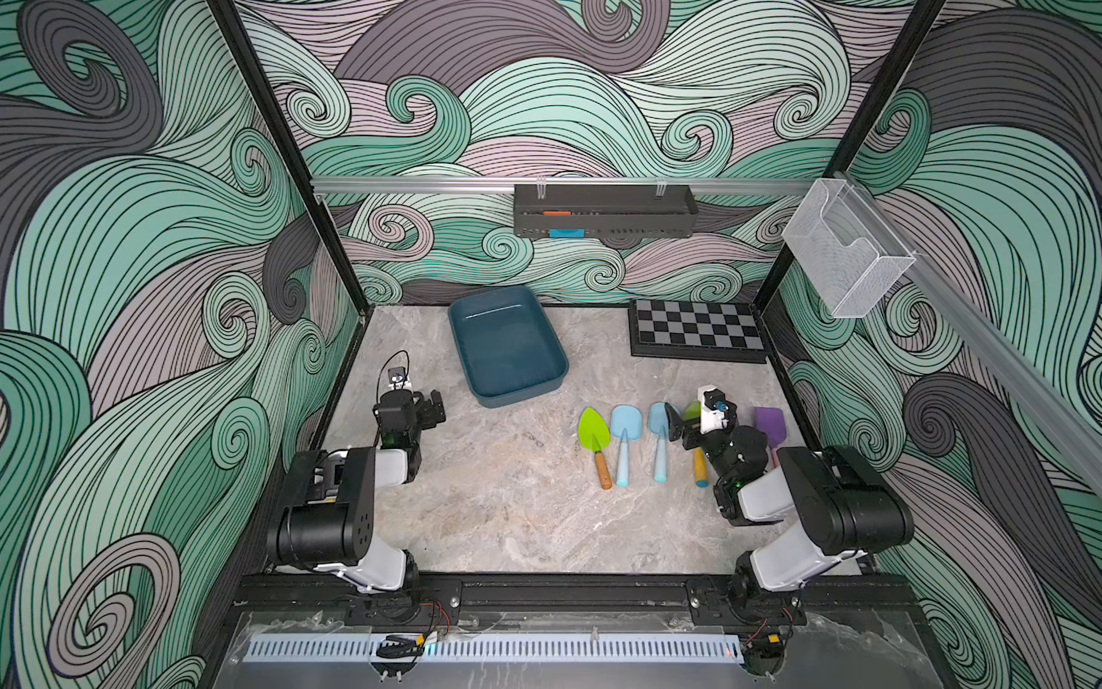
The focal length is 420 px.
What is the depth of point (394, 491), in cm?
88.3
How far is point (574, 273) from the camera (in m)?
1.203
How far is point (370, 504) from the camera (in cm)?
49.2
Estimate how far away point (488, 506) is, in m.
0.862
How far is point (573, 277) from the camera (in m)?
1.209
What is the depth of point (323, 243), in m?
1.071
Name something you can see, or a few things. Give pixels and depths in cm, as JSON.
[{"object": "black folding chessboard", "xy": [689, 330], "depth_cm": 112.5}]
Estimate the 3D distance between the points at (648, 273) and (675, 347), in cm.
23.8
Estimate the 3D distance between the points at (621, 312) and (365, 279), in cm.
75.1
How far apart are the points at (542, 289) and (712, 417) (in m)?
0.614
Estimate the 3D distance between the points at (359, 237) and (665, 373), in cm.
87.8
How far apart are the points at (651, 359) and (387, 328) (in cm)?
73.8
